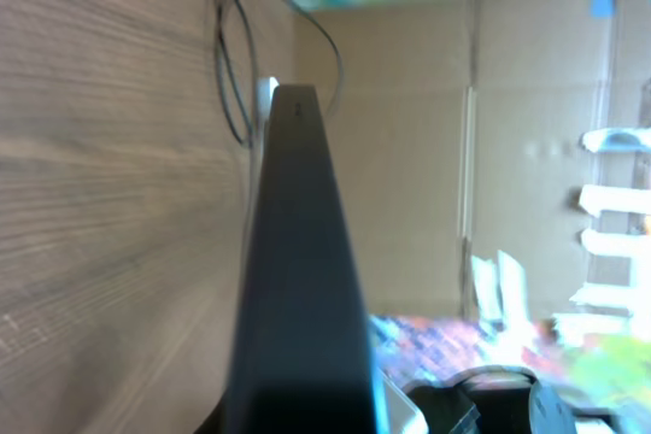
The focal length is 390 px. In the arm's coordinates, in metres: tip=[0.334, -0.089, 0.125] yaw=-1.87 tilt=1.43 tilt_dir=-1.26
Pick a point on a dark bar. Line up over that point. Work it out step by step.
Dark bar: at (299, 265)
Going straight down, the gripper lands: left of the image
Gap right in the image ≈ -0.040 m (measured parallel to the ground, though from here the point appears right of the landing spot)
Gap up in the image ≈ 0.021 m
Image right, in the arm's axes = (cos(yaw), sin(yaw)) = (cos(-1.87), sin(-1.87)) = (-0.295, -0.956)
Image up, in the arm's axes = (-sin(yaw), cos(yaw)) = (0.956, -0.295)
Move = gap right × image right + gap up × image up = -0.040 × (-0.295, -0.956) + 0.021 × (0.956, -0.295) = (0.032, 0.032) m
New position = tip + move = (0.334, -0.089) + (0.032, 0.032) = (0.366, -0.057) m
Length of the move = √(0.032² + 0.032²) = 0.045 m
Lined up before moving (within 0.02 m)? 0.045 ≥ 0.02, so no
